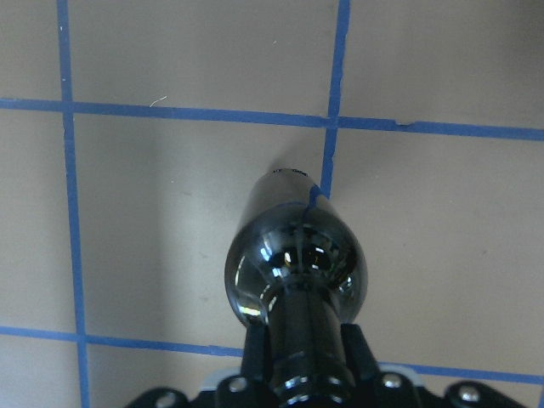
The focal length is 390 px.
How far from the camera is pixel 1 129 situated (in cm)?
36.8

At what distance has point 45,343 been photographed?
42.2cm

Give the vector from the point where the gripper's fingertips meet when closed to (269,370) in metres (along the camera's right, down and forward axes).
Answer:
(-0.014, -0.003, -0.027)

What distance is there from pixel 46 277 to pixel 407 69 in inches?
15.83

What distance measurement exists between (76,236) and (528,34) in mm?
445

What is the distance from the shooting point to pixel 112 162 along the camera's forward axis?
1.208 feet

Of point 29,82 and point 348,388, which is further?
point 29,82

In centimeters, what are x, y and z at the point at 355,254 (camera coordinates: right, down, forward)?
(3.9, 2.6, 19.4)

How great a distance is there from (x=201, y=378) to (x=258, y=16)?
14.25 inches

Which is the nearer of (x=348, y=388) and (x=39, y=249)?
(x=348, y=388)

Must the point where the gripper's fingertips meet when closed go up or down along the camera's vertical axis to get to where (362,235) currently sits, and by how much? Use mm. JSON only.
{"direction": "up", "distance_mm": 29}

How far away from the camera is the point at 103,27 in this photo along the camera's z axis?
0.340m

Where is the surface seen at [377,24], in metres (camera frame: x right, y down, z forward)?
(0.083, -0.146, 0.324)

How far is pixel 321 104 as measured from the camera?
1.124 feet

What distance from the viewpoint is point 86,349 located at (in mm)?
420

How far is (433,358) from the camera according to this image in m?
0.394

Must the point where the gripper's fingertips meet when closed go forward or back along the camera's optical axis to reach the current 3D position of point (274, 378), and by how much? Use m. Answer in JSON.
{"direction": "back", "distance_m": 0.042}

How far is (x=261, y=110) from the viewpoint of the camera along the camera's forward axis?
0.347 metres

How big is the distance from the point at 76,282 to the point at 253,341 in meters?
0.327

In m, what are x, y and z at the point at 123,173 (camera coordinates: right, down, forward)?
(-0.145, -0.026, 0.370)

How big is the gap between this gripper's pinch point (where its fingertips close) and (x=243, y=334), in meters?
0.259

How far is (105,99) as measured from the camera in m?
0.355

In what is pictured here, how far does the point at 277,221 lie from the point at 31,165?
301 millimetres

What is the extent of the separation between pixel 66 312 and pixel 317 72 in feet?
1.146

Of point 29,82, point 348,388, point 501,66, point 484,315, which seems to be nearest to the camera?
point 348,388

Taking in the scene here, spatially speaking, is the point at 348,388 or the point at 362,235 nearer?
the point at 348,388

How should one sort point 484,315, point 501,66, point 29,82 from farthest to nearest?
point 484,315, point 29,82, point 501,66
